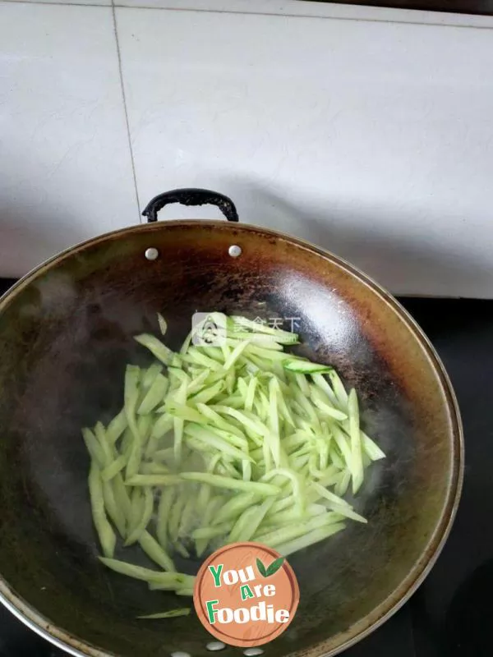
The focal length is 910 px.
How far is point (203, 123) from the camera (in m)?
0.708
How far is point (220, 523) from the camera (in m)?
0.696
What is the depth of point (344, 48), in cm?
65.9
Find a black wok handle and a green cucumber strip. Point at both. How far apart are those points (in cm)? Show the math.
Black wok handle: at (191, 200), depth ≈ 70.3 cm
Green cucumber strip: at (232, 483), depth ≈ 70.4 cm
Difference across the image ≈ 22.1 cm
Depth difference = 70.4 - 70.3 = 0.1 cm
Straight-line distance = √(difference across the image² + depth difference²) = √(22.1² + 0.1²) = 22.1 cm
